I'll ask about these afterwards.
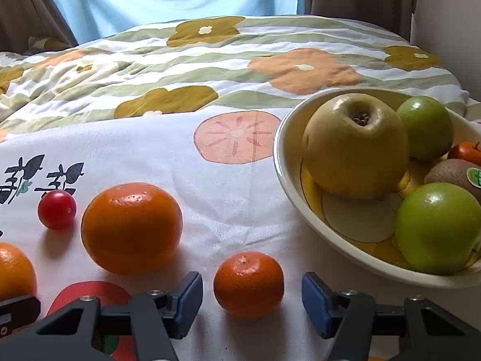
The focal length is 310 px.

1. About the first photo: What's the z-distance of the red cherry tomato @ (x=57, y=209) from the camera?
Around 195 millimeters.
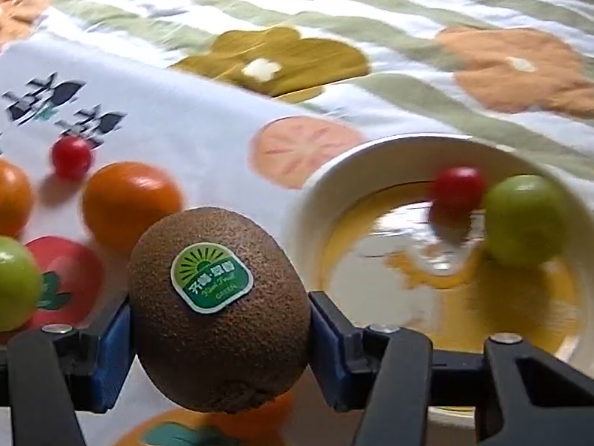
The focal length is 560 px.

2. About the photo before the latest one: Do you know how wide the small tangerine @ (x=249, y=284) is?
Approximately 34 millimeters.
